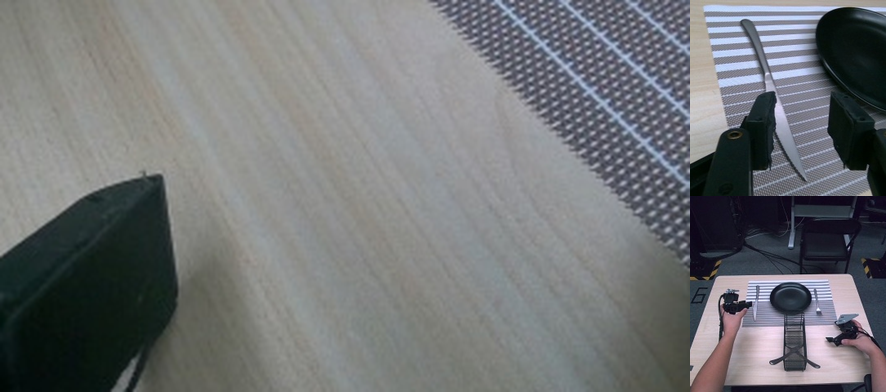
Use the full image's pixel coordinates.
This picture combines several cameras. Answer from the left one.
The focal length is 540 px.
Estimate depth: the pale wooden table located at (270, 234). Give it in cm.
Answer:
I'd say 10.3 cm.
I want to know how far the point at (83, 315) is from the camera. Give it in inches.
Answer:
Approximately 2.6 in.
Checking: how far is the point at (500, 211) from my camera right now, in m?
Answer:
The camera is 0.101 m from the point at (500, 211).
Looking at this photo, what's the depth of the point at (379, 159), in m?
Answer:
About 0.107 m from the camera.
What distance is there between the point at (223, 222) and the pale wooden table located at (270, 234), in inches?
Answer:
It's about 0.4 in.
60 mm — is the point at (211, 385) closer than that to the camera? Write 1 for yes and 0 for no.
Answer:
0
